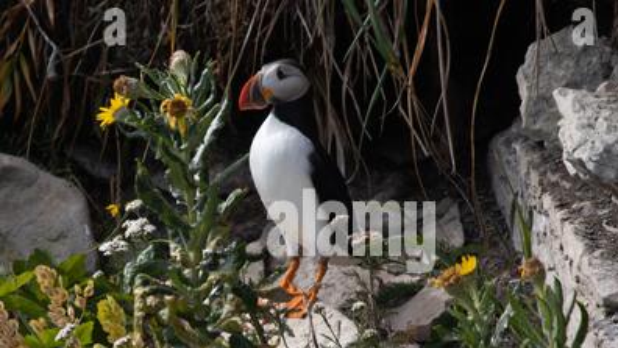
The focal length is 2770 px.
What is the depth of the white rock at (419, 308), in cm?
651.2
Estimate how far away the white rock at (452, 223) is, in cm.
737.3
